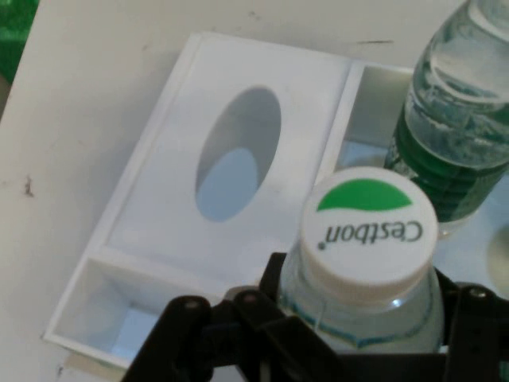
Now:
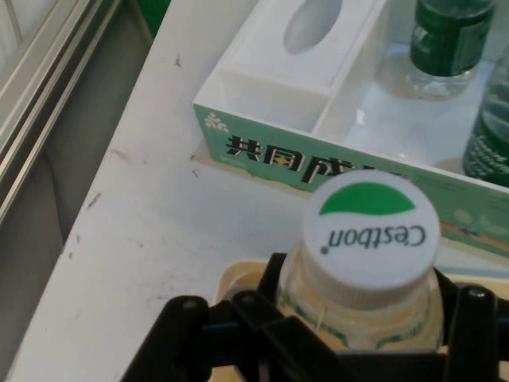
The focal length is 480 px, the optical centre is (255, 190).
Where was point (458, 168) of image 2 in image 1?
hidden
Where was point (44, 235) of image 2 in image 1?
out of view
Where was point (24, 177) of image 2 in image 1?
out of view
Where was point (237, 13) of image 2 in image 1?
[117, 97]
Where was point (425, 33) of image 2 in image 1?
[416, 175]
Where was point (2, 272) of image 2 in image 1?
out of view
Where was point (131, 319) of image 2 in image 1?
out of view
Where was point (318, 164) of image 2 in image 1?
out of view
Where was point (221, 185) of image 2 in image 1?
out of view
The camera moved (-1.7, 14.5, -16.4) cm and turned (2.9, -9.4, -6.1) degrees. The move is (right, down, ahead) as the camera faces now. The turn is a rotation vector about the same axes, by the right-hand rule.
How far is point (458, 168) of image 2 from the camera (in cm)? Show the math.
Match in image 1: hidden, so can't triangulate
Estimated depth ≈ 40.8 cm
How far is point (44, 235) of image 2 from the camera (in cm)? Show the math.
Match in image 1: out of view, so can't triangulate
Estimated depth ≈ 66.8 cm
